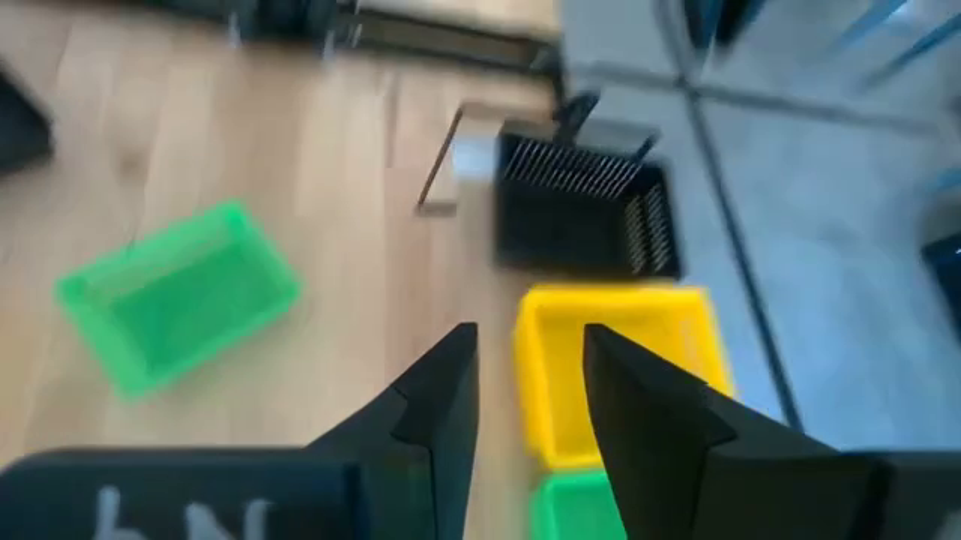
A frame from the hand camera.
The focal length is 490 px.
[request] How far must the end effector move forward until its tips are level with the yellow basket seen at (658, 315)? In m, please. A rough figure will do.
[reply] 0.26 m
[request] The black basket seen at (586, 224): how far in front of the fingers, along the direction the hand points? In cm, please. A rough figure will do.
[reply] 33 cm
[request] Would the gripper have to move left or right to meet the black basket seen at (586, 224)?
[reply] right
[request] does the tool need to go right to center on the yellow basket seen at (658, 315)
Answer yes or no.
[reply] yes
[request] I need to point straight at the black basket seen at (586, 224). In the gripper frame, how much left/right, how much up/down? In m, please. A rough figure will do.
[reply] right 0.08 m, then down 0.06 m
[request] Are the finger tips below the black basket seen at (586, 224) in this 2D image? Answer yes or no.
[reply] yes
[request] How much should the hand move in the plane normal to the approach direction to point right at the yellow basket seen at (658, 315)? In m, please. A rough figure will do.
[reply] right 0.13 m, then down 0.12 m
